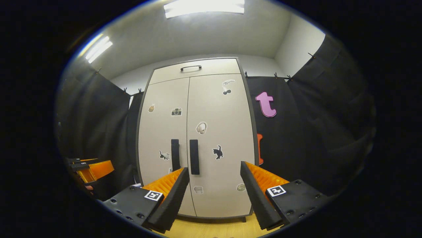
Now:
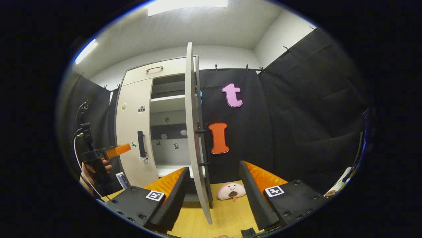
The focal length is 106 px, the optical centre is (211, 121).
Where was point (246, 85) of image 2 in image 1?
[278, 94]
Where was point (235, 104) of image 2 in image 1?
[270, 114]
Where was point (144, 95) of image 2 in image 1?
[180, 95]
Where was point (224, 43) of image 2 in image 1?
[246, 52]
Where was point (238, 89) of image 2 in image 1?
[271, 98]
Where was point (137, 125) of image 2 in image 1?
[171, 130]
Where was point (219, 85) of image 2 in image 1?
[251, 93]
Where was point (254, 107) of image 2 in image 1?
[287, 116]
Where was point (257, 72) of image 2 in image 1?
[286, 80]
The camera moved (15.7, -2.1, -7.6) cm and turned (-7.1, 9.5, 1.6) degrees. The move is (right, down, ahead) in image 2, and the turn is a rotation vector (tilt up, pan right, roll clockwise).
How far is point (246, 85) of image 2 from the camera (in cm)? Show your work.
Match in image 1: (278, 94)
Lens distortion: too large to triangulate
Estimated depth ≈ 108.6 cm
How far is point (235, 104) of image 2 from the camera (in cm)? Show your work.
Match in image 1: (270, 114)
Lens distortion: too large to triangulate
Estimated depth ≈ 104.3 cm
